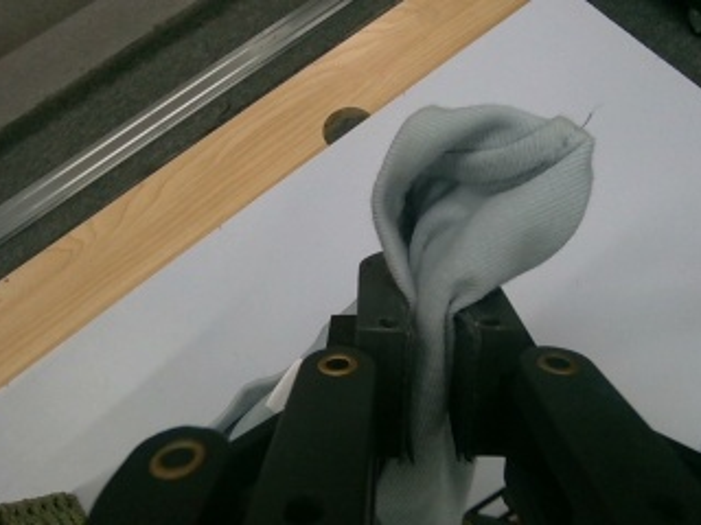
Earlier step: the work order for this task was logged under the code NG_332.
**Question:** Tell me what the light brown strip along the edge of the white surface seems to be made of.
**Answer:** It seems to be made of wood or a wood-look laminate.

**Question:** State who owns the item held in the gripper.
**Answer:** Can't tell from the photo.

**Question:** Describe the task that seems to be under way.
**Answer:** The gripper seems to be picking up or moving a piece of soft fabric.

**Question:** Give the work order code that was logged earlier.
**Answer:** The work order code logged earlier was NG_332.

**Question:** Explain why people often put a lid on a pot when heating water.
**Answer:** A lid traps heat and steam, so the water comes to a boil faster.

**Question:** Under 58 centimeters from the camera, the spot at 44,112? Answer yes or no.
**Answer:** no

